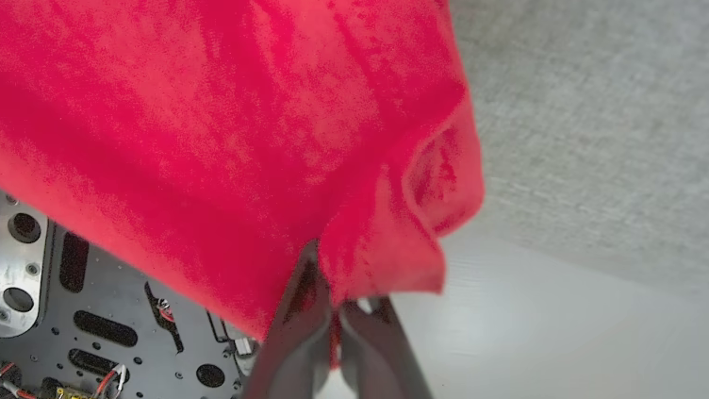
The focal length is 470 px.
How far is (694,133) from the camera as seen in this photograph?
0.116 metres

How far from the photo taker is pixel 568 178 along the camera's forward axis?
0.123 metres

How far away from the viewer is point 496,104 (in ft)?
0.381

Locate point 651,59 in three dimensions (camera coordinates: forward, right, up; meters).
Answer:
(0.110, 0.067, 0.032)

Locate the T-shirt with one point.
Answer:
[103, 32]

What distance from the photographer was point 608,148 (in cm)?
12.0

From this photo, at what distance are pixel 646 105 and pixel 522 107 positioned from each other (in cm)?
2.9

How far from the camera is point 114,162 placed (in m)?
0.124

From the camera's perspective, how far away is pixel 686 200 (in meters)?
0.124

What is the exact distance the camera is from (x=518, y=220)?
0.413ft

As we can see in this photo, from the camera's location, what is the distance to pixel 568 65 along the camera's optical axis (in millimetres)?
111

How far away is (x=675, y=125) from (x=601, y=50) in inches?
1.09

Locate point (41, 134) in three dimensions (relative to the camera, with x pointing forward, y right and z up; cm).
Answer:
(12.2, -8.5, 1.8)
